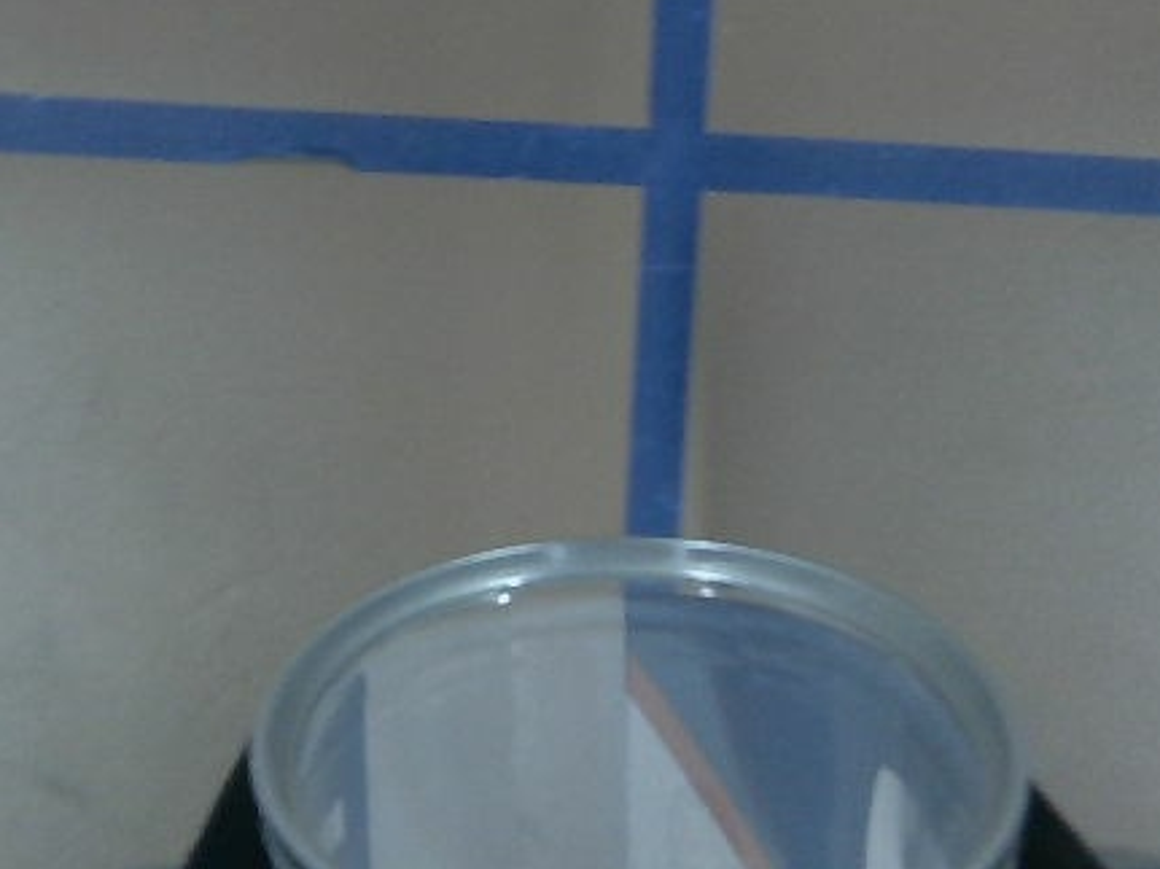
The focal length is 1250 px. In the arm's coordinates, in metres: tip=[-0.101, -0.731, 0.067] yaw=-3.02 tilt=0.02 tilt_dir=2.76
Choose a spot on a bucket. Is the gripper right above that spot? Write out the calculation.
Bucket: at (526, 741)
Going straight down, the gripper lands at: (597, 692)
Error right in the picture ≈ -0.011 m
Error up in the picture ≈ -0.006 m
Picture right, in the arm's axes = (cos(yaw), sin(yaw)) = (cos(-3.02), sin(-3.02)) = (-0.993, -0.121)
Picture up, in the arm's axes = (-sin(yaw), cos(yaw)) = (0.121, -0.993)
Move = error right * picture right + error up * picture up = -0.011 * (-0.993, -0.121) + (-0.006) * (0.121, -0.993) = (0.010, 0.007) m
Target = tip + move = (-0.101, -0.731) + (0.010, 0.007) = (-0.091, -0.724) m
Distance to move = sqrt(0.010^2 + 0.007^2) = 0.012 m
Lined up (within 0.02 m)? 0.012 < 0.02, so yes
